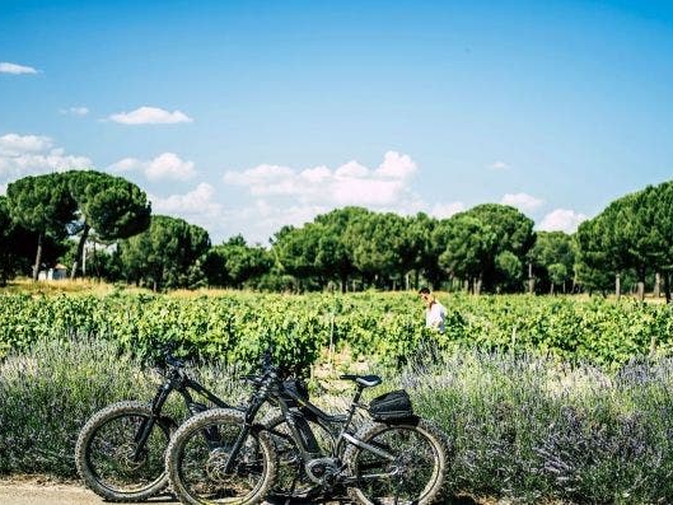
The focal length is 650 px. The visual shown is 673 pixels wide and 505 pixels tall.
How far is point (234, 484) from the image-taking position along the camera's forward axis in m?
4.90

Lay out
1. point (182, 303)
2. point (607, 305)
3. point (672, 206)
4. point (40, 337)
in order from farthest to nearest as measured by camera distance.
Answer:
point (672, 206) > point (607, 305) > point (182, 303) > point (40, 337)

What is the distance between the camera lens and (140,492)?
4941mm

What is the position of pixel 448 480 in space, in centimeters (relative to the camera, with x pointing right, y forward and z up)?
(87, 506, -178)

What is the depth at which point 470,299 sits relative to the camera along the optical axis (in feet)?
128

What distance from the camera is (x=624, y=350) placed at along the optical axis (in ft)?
39.0

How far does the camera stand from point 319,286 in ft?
247

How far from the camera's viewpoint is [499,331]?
12758 mm

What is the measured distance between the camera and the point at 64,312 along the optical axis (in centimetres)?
1444

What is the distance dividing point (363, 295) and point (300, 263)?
69.2 feet

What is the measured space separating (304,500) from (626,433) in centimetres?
252

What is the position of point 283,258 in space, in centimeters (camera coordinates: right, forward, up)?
(-544, 6654, -65)

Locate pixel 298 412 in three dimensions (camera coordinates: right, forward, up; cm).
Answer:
(-27, 464, -114)

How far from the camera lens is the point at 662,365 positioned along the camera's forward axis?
6257mm

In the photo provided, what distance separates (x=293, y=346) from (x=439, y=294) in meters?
42.6

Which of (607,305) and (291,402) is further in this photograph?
(607,305)

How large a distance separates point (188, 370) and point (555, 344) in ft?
29.6

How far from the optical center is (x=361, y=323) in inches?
594

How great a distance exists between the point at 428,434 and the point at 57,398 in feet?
10.9

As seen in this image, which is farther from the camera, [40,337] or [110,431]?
[40,337]

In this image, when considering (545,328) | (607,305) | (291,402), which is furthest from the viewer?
(607,305)

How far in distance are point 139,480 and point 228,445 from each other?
3.21 ft

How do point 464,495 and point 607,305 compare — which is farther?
point 607,305
